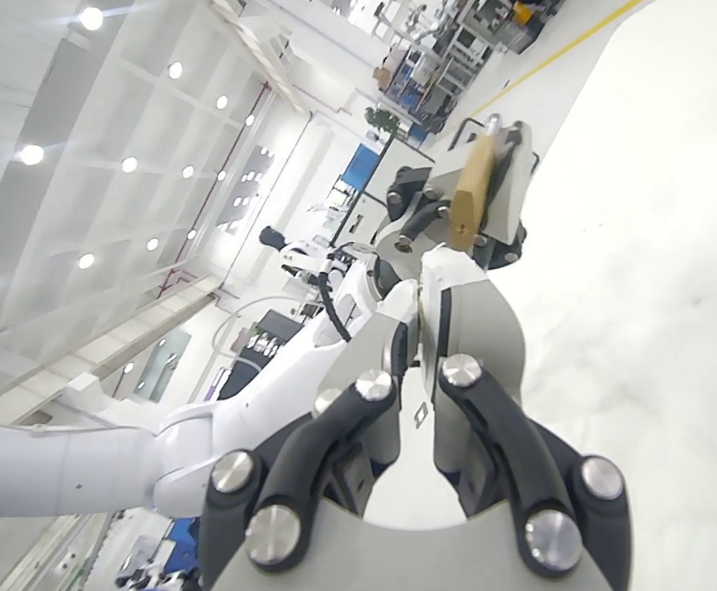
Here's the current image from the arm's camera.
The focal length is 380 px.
(1) For this image, determine the depth of the surface at (271, 289). Report lengths in metres. Roughly is fine. Just the number.
Solution: 7.1
(2) Is the gap between the camera and the surface at (78, 504) smaller than 0.33 m?
Solution: No
(3) How much larger is the depth of the surface at (253, 144) than that of the surface at (160, 486), in metres? Roughly is fine. Just the number.
Solution: 6.3
(4) How far does the surface at (272, 186) lie from the point of view of this shot, in metres? Roughly is fine. Just the number.
Solution: 6.8
(5) Let me know the depth of the surface at (308, 148). Report lengths in metres. Roughly is fine. Just the number.
Solution: 6.7
(6) How far does the camera sit from the surface at (229, 255), in metres? Roughly is fine. Just the number.
Solution: 7.2
(7) Tell me how far it is between the surface at (160, 486) and the surface at (271, 289). Report lengths in metres. Roughly is fine. Just the number.
Solution: 6.8
